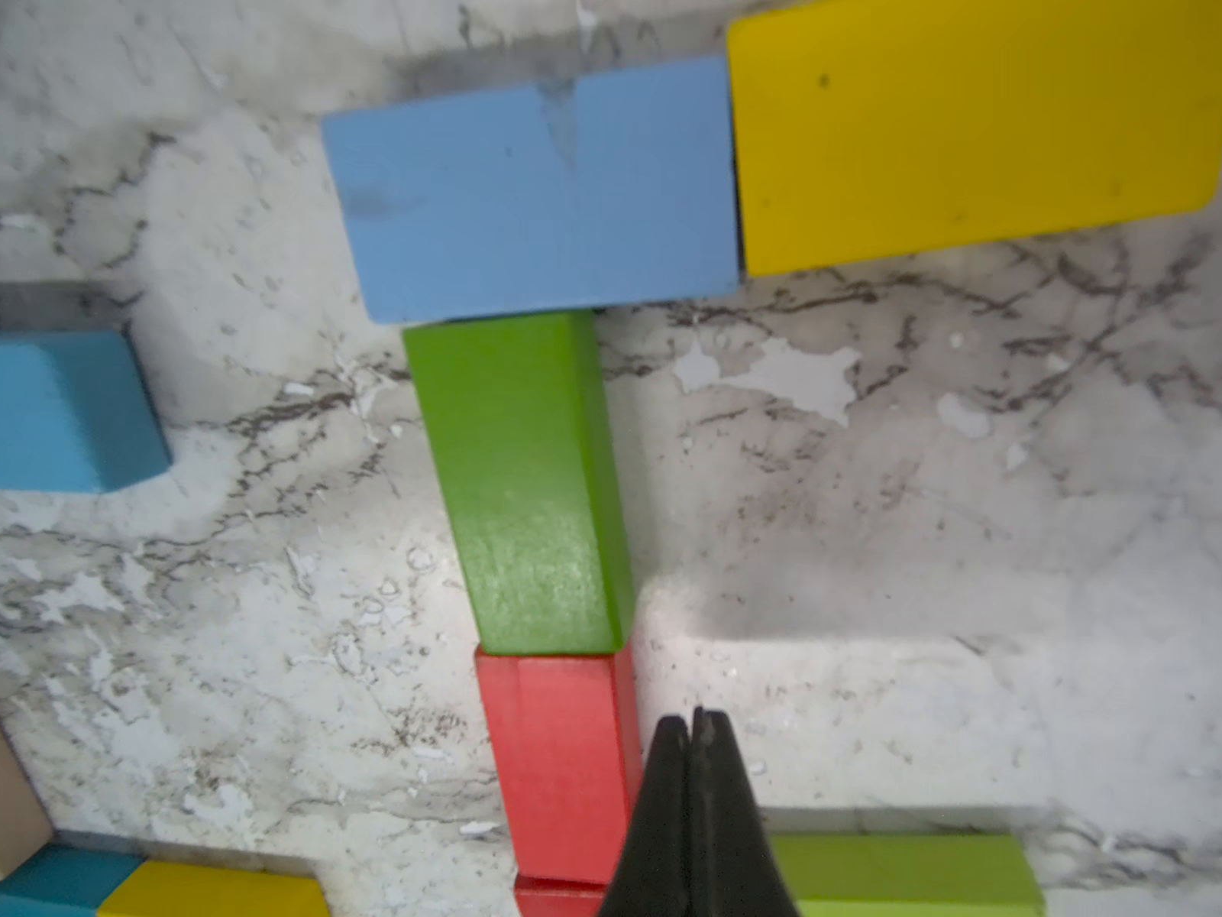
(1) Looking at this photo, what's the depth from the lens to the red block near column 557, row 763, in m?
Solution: 0.110 m.
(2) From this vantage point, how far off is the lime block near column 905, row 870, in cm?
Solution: 11.7 cm.
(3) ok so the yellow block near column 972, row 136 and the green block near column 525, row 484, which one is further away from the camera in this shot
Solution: The green block.
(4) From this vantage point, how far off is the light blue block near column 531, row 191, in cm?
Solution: 7.5 cm.
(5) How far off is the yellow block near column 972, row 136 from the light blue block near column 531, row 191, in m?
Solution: 0.060 m.
